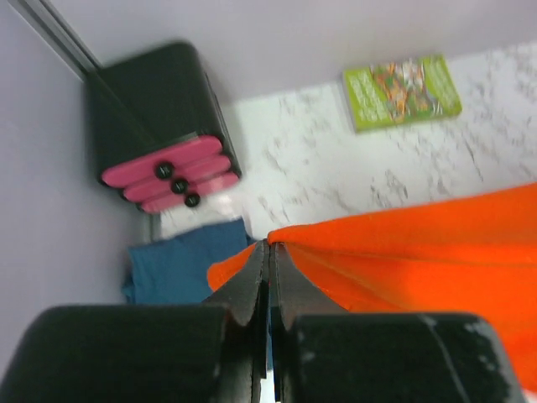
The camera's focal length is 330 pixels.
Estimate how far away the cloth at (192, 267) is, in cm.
55.1
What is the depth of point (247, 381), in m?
0.061
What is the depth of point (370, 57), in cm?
63.5
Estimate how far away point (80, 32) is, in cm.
49.3
